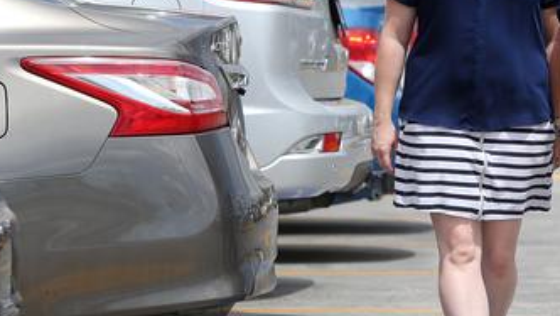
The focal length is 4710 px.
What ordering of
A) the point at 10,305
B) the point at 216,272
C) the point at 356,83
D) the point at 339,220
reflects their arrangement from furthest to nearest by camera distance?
the point at 339,220, the point at 356,83, the point at 216,272, the point at 10,305

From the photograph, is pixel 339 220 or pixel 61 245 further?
pixel 339 220

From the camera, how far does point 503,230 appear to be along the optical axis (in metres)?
14.5

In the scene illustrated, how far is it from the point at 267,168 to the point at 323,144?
1.66 ft

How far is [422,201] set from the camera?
14.4 meters

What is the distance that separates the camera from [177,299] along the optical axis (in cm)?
1388

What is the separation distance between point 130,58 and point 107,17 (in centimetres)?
52

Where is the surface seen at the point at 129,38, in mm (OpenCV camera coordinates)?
(-450, -357, 14039)

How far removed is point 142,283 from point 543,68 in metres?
1.50

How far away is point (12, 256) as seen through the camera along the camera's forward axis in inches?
468

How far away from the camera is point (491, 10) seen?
46.8ft

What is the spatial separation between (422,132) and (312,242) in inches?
435

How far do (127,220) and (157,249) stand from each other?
0.13m

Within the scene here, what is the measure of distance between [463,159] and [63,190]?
1334 mm

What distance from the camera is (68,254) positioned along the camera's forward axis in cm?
1377

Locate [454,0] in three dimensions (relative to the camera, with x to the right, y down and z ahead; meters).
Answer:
(0.53, -0.48, 14.30)

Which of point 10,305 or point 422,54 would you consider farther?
point 422,54

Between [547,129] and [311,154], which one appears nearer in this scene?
[547,129]

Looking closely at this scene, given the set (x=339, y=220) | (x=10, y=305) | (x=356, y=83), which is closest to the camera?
(x=10, y=305)

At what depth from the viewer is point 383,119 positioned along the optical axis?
47.2 feet

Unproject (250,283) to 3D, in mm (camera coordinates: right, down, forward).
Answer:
(-90, 379, 14296)

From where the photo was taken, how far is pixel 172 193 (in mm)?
13815

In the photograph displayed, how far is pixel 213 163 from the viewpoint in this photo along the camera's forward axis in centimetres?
1400
